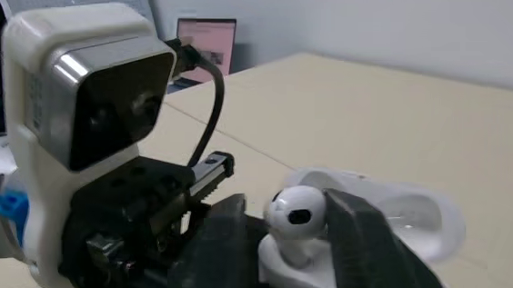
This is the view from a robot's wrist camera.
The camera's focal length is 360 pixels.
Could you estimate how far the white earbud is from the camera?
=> 91 mm
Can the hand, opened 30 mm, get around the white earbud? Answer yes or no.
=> Yes
